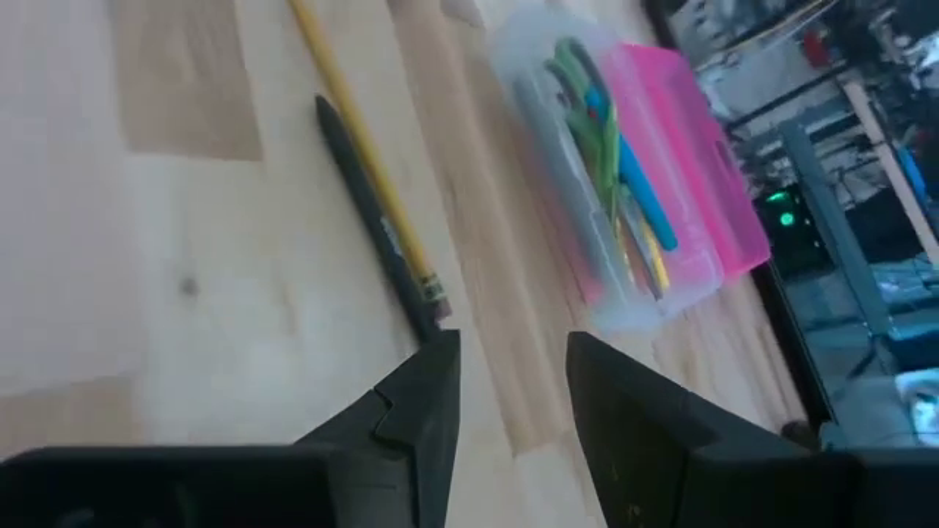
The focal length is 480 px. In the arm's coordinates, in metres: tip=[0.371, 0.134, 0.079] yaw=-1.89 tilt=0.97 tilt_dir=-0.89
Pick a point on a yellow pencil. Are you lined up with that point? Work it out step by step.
Yellow pencil: at (432, 288)
Spot straight below the gripper: (338, 398)
Error right in the image ≈ 0.038 m
Error up in the image ≈ 0.053 m
Image right, in the arm's axes = (cos(yaw), sin(yaw)) = (cos(-1.89), sin(-1.89)) = (-0.314, -0.949)
Image up, in the arm's axes = (-sin(yaw), cos(yaw)) = (0.949, -0.314)
Move = error right · image right + error up · image up = 0.038 · (-0.314, -0.949) + 0.053 · (0.949, -0.314) = (0.038, -0.053) m
Goal = tip + move = (0.371, 0.134) + (0.038, -0.053) = (0.409, 0.081) m
Length of the move = √(0.038² + (-0.053)²) = 0.065 m
Lined up (within 0.02 m)? 0.065 ≥ 0.02, so no
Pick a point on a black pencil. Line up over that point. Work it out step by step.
Black pencil: at (379, 228)
Spot straight below the gripper: (338, 398)
Error right in the image ≈ 0.008 m
Error up in the image ≈ 0.073 m
Image right, in the arm's axes = (cos(yaw), sin(yaw)) = (cos(-1.89), sin(-1.89)) = (-0.314, -0.949)
Image up, in the arm's axes = (-sin(yaw), cos(yaw)) = (0.949, -0.314)
Move = error right · image right + error up · image up = 0.008 · (-0.314, -0.949) + 0.073 · (0.949, -0.314) = (0.067, -0.031) m
Goal = tip + move = (0.371, 0.134) + (0.067, -0.031) = (0.438, 0.103) m
Length of the move = √(0.067² + (-0.031)²) = 0.074 m
Already lined up (within 0.02 m)? 0.074 ≥ 0.02, so no
